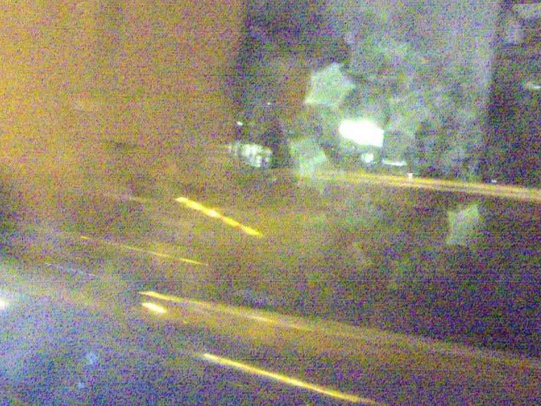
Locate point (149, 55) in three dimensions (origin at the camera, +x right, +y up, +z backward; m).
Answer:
(-4.32, 5.08, -23.43)

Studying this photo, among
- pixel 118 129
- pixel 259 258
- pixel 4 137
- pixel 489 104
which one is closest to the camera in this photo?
pixel 259 258

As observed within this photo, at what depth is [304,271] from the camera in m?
2.03

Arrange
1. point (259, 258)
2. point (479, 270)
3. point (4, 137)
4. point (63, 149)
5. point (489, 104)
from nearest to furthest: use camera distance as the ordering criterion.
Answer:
1. point (479, 270)
2. point (259, 258)
3. point (4, 137)
4. point (63, 149)
5. point (489, 104)

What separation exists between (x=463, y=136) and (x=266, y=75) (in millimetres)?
15029

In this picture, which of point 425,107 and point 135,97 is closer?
point 135,97

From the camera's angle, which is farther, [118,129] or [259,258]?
[118,129]

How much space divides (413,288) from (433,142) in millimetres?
40111

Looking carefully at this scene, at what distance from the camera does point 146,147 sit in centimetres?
2374

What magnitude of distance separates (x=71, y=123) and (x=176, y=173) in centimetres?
517

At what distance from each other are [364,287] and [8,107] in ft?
62.7

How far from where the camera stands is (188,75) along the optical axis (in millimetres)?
25134

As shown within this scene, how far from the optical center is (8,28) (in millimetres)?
18870

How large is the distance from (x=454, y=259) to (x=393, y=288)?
21 centimetres

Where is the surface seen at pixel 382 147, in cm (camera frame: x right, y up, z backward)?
(774, 365, -4464)

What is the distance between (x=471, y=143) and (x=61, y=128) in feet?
80.5

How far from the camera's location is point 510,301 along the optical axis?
5.90ft

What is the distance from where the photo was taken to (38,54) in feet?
64.7

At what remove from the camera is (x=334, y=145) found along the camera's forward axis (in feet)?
97.0

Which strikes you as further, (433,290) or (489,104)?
(489,104)

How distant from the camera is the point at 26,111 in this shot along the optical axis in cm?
1958

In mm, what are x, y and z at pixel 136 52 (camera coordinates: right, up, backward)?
(-4667, 5065, -22961)

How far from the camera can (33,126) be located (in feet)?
65.2
